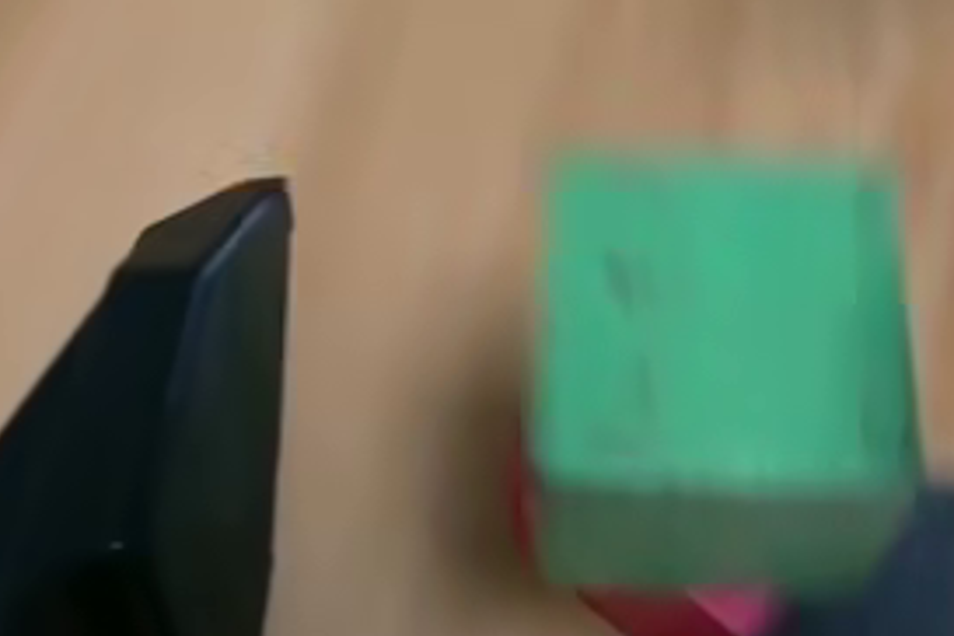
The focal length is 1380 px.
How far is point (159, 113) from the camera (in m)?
0.256
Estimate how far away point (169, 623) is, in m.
0.078
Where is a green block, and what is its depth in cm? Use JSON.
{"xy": [725, 372], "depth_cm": 15.9}
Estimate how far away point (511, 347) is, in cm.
23.3
